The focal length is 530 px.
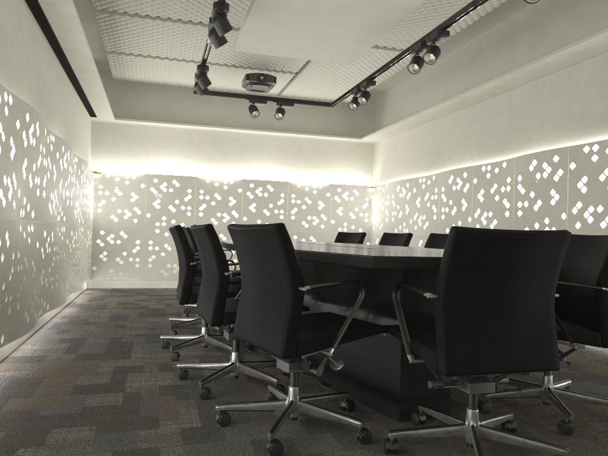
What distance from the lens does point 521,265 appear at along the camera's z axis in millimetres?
1598

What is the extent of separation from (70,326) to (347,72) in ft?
12.3

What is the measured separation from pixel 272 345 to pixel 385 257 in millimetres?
485

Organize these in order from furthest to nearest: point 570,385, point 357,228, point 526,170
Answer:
1. point 357,228
2. point 526,170
3. point 570,385

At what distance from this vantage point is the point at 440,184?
5.51 metres

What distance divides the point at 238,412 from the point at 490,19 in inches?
162

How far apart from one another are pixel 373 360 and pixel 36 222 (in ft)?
7.73

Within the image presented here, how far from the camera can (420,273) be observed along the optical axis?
2078 millimetres

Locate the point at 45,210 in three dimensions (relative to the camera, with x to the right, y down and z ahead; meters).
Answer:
(-1.72, -0.12, 3.50)

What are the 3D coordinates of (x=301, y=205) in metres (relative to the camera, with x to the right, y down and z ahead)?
(-0.03, -0.29, 6.97)

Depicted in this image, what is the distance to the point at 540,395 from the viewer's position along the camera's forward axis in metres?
2.23

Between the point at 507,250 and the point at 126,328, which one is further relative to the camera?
the point at 126,328

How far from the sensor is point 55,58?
404cm

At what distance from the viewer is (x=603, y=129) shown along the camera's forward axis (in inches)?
142

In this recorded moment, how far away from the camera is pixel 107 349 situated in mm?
3152

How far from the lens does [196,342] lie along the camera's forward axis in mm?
3090

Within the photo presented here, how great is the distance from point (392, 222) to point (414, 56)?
312 cm

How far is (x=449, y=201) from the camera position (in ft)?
17.5

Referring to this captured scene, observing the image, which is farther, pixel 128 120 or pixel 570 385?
pixel 128 120

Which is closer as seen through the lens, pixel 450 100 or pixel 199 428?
pixel 199 428

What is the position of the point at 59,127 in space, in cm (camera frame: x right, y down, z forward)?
(-200, -82, 431)

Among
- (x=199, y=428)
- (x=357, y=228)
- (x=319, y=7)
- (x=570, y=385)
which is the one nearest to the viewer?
(x=199, y=428)

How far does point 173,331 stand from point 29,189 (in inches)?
49.9
